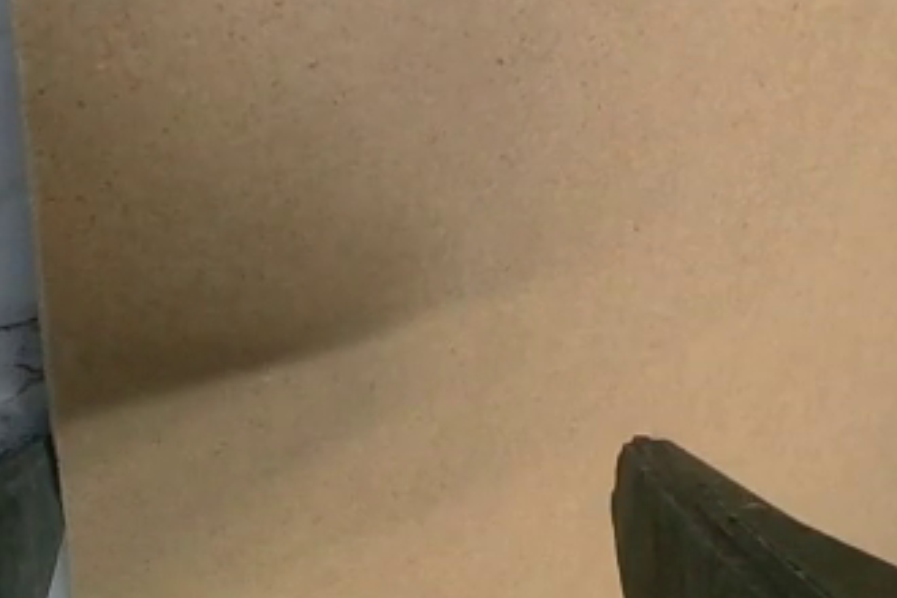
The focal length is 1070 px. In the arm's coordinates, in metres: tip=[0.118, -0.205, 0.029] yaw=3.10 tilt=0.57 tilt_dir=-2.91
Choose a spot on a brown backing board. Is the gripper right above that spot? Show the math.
Brown backing board: at (553, 61)
Where the gripper would land: (289, 396)
Offset right in the picture ≈ 0.043 m
Offset up in the picture ≈ 0.044 m
Picture right, in the arm's axes = (cos(yaw), sin(yaw)) = (cos(3.10), sin(3.10)) = (-0.999, 0.042)
Picture up, in the arm's axes = (-sin(yaw), cos(yaw)) = (-0.042, -0.999)
Move = offset right × picture right + offset up × picture up = 0.043 × (-0.999, 0.042) + 0.044 × (-0.042, -0.999) = (-0.045, -0.042) m
Target = tip + move = (0.118, -0.205) + (-0.045, -0.042) = (0.073, -0.247) m
Distance to move = √((-0.045)² + (-0.042)²) = 0.062 m
Lined up (within 0.02 m)? 0.062 ≥ 0.02, so no
